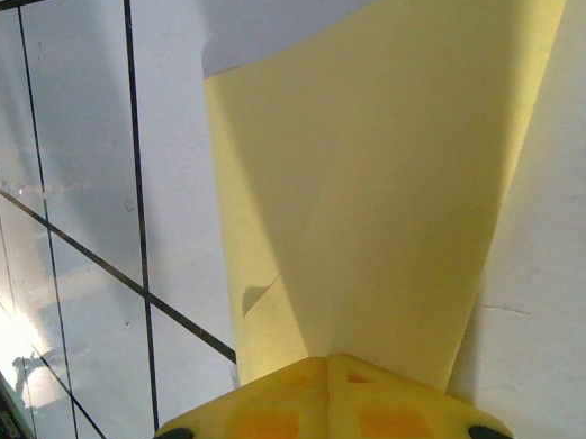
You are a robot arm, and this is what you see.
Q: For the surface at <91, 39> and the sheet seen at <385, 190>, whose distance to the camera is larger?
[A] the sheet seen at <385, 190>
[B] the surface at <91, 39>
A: [B] the surface at <91, 39>
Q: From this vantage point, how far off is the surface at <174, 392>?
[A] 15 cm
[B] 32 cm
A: [A] 15 cm
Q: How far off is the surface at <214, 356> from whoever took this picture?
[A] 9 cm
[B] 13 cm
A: [B] 13 cm
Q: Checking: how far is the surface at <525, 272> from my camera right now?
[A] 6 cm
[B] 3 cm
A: [A] 6 cm
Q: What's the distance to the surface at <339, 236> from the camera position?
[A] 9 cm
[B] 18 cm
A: [A] 9 cm
